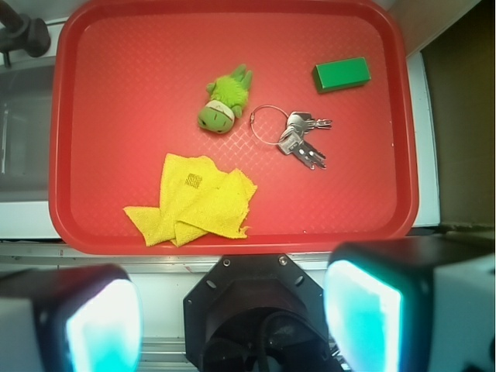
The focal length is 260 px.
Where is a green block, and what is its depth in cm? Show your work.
Pixel: (340, 74)
Edges: (314, 79), (368, 69)
Apparent span = √((368 − 314)² + (79 − 69)²) = 55 px
Real span ≈ 6.5 cm
Distance from the camera = focal length × real span / apparent span = 260 × 6.5 / 55 = 30.7 cm
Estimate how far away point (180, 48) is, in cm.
29.9
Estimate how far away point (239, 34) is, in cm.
30.1
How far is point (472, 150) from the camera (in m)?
0.256
